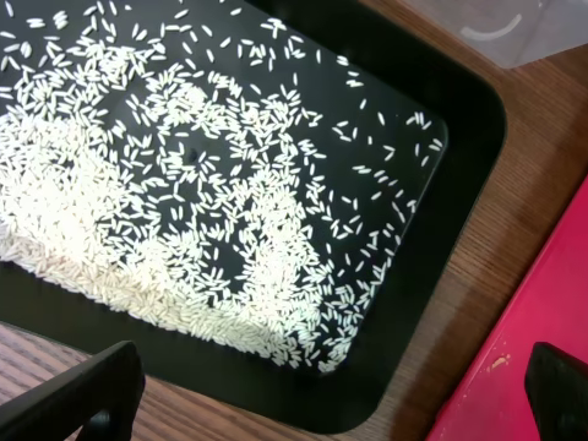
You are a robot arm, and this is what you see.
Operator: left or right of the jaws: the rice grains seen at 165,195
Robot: Left
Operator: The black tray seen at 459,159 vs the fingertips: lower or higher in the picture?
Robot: Higher
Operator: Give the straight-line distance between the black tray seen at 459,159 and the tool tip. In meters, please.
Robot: 0.155 meters
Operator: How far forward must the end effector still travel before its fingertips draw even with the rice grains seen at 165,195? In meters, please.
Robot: 0.113 meters
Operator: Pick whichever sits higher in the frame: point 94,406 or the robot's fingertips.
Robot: The robot's fingertips
